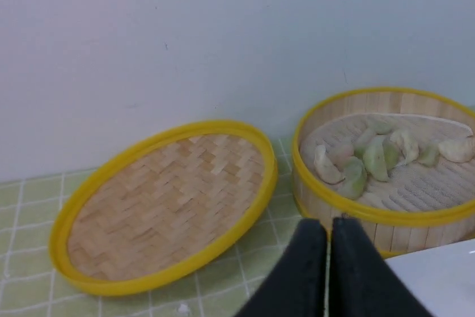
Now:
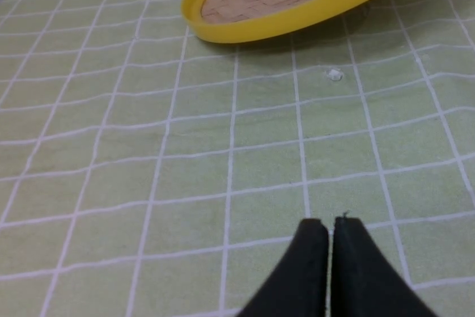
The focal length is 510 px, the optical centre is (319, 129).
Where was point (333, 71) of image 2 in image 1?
[182, 307]
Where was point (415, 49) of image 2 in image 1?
[246, 280]
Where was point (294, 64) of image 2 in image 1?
[150, 301]
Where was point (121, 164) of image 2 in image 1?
out of view
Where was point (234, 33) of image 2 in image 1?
[99, 289]
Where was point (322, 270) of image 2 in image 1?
on the gripper
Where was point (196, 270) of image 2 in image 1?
out of view
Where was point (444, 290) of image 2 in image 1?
out of view
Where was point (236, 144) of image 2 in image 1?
out of view
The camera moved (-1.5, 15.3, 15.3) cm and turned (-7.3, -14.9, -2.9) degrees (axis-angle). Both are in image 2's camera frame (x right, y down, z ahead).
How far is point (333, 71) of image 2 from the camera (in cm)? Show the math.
Match in image 1: (182, 307)
Lens distortion: small
Corrected for the turn = (182, 307) rotated by (7.3, 14.9, 2.9) degrees = (314, 228)
Parallax in y = 228 − 71 = 157 px
Pixels from centre = 228 − 129 = 99 px
Depth = (focal length × move down − pixels from centre × move ahead) / parallax = (510 × 15.3 − 99 × 15.3) / 157 = (7803 − 1514.7) / 157 = 6288.3 / 157 = 40.1 cm
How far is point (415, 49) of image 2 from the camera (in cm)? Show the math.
Match in image 1: (246, 280)
Lens distortion: small
Corrected for the turn = (246, 280) rotated by (7.3, 14.9, 2.9) degrees = (374, 210)
Parallax in y = 210 − 49 = 161 px
Pixels from centre = 210 − 129 = 81 px
Depth = (focal length × move down − pixels from centre × move ahead) / parallax = (510 × 15.3 − 81 × 15.3) / 161 = (7803 − 1239.3) / 161 = 6563.7 / 161 = 40.8 cm
